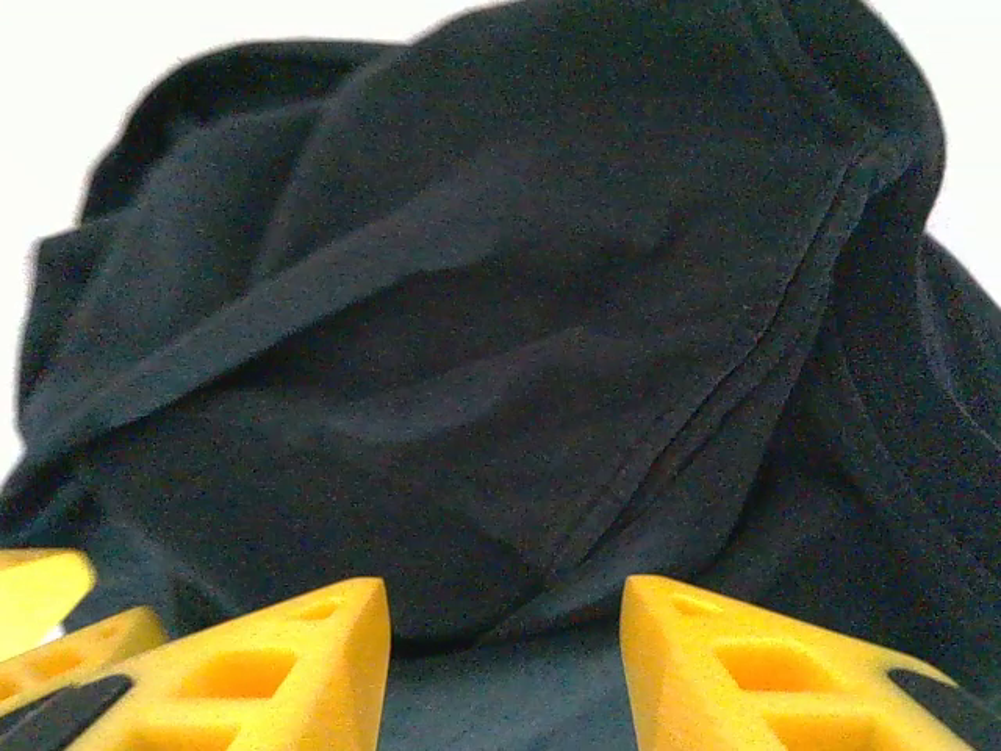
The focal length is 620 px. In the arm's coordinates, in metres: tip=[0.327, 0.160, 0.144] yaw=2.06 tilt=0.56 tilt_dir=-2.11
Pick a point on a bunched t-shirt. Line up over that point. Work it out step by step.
Bunched t-shirt: pixel (516, 360)
Going straight down, the gripper lands at: (575, 526)
Offset right in the image ≈ -0.016 m
Offset up in the image ≈ 0.040 m
Image right, in the arm's axes = (cos(yaw), sin(yaw)) = (cos(2.06), sin(2.06)) = (-0.470, 0.883)
Image up, in the arm's axes = (-sin(yaw), cos(yaw)) = (-0.883, -0.470)
Move = offset right × image right + offset up × image up = -0.016 × (-0.470, 0.883) + 0.040 × (-0.883, -0.470) = (-0.028, -0.033) m
Target = tip + move = (0.327, 0.160) + (-0.028, -0.033) = (0.299, 0.127) m
Distance to move = √((-0.028)² + (-0.033)²) = 0.043 m
Lined up before the move (within 0.02 m)? 0.043 ≥ 0.02, so no
